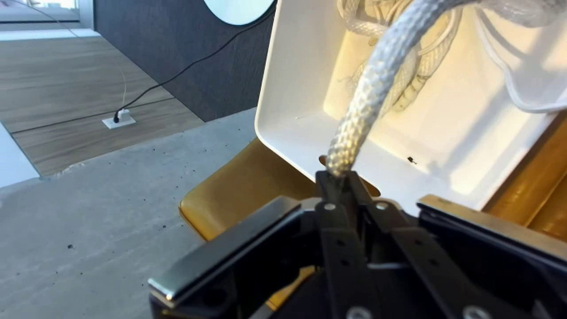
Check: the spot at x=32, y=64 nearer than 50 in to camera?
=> no
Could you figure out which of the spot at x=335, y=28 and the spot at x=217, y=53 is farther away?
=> the spot at x=217, y=53
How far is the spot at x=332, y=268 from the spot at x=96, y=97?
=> 81.6 in
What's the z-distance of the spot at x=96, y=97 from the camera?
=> 72.0 in
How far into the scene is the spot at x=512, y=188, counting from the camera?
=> 16.6 in
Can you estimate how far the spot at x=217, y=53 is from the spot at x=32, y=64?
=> 44.9 in
